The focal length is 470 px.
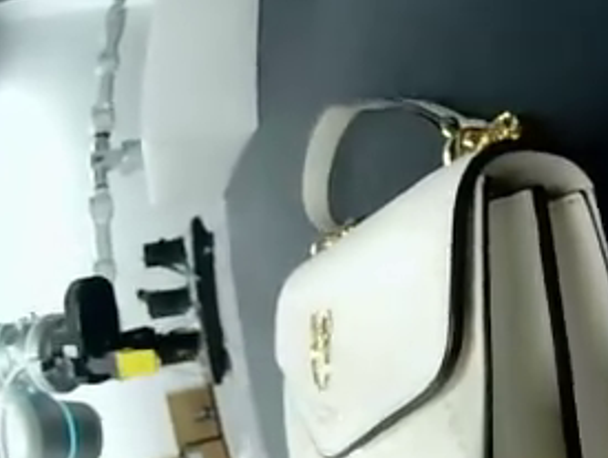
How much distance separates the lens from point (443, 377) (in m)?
0.113

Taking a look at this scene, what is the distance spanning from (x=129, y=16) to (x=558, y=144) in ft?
11.734

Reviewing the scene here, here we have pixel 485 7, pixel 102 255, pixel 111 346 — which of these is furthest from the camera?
pixel 102 255

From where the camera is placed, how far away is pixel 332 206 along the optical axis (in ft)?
1.060

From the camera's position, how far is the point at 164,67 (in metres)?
0.539

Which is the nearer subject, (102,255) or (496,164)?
(496,164)

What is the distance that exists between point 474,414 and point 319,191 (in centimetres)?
24.7

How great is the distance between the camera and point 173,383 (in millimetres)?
2726

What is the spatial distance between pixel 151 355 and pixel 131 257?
7.869 feet

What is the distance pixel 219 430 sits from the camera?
100.76 inches

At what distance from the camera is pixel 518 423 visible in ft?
0.330

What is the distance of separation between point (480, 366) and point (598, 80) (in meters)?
0.091

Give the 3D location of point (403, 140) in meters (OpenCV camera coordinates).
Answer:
(0.047, -0.044, 0.227)

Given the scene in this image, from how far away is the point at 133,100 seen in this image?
117.22 inches

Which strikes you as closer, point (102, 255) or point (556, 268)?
point (556, 268)

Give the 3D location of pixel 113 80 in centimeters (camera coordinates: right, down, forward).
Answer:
(-100.2, -73.4, 214.7)

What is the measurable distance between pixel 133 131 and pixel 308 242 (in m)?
2.884

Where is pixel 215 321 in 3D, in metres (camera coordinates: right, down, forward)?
(-0.397, 0.379, 1.997)

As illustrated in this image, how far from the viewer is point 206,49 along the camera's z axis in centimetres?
55.5

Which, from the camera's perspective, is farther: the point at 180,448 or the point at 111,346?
the point at 180,448

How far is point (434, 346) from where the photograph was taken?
0.115m

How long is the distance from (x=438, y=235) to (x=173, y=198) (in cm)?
74.3

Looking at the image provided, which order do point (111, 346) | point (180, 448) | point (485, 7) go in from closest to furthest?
point (485, 7)
point (111, 346)
point (180, 448)
